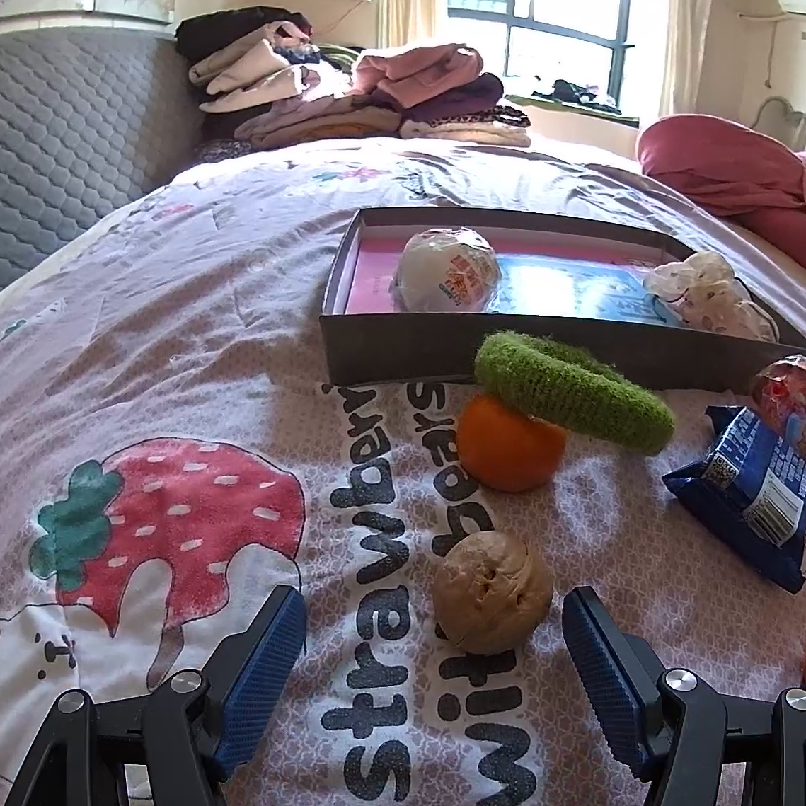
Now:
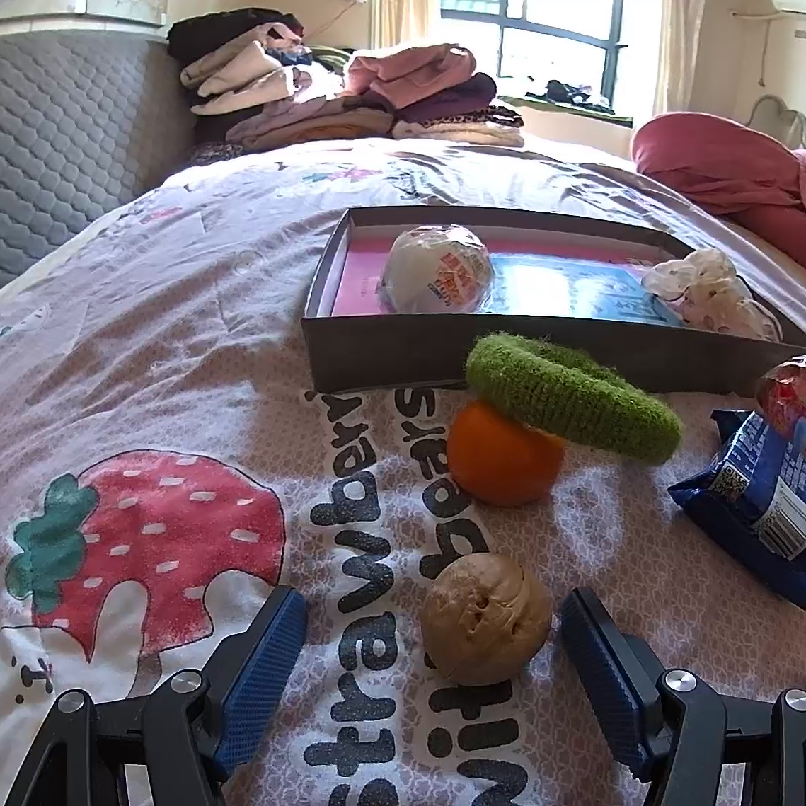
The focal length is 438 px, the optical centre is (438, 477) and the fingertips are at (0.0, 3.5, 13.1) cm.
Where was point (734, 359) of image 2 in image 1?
[730, 358]
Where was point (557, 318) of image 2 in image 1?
[561, 318]
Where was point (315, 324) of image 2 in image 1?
[330, 321]
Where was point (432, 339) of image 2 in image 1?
[442, 336]
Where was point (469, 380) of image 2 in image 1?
[477, 375]
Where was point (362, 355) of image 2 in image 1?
[375, 350]
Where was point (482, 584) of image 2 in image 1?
[489, 558]
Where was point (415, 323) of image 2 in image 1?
[425, 321]
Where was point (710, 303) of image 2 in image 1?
[708, 304]
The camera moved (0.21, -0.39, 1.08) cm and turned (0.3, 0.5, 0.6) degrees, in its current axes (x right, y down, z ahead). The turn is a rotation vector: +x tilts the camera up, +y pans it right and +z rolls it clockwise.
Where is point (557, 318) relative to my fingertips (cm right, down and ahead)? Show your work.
In image 1: (561, 318)
Lens distortion: small
Without the rotation = (561, 318) rotated by (-0.3, -0.5, -0.6) degrees = (555, 320)
Parallax in x = 555 - 557 = -2 px, too small to triangulate
Estimated depth: about 16.4 cm
Right of the camera: about 4.8 cm
Down from the camera: about -6.4 cm
From the fingertips = (right, down, depth) - fingertips = (4.8, -6.4, 16.4) - (0.0, 3.5, 13.1) = (4.8, -9.9, 3.3) cm
Between the fingers? no
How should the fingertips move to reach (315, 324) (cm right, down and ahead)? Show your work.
In image 1: (330, 321)
Lens distortion: too large to triangulate
Estimated depth: about 15.9 cm
Right of the camera: about -4.8 cm
Down from the camera: about -6.0 cm
From the fingertips = (right, down, depth) - fingertips = (-4.8, -6.0, 15.9) - (0.0, 3.5, 13.1) = (-4.8, -9.5, 2.8) cm
Between the fingers? no
